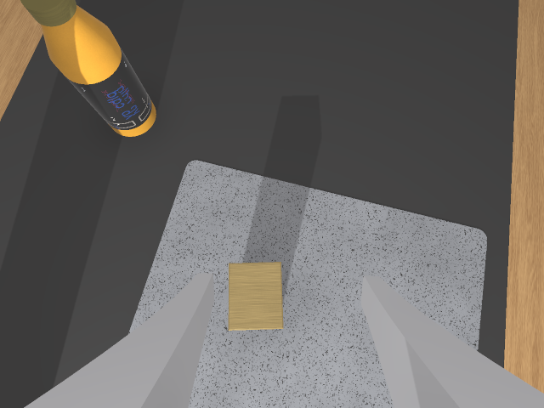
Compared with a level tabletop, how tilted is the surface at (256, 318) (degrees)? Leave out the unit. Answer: 0
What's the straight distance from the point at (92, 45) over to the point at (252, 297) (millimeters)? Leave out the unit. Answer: 220
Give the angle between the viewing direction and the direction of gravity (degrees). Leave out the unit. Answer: 16
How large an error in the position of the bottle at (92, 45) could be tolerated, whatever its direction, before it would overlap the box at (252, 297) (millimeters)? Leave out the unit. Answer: 184
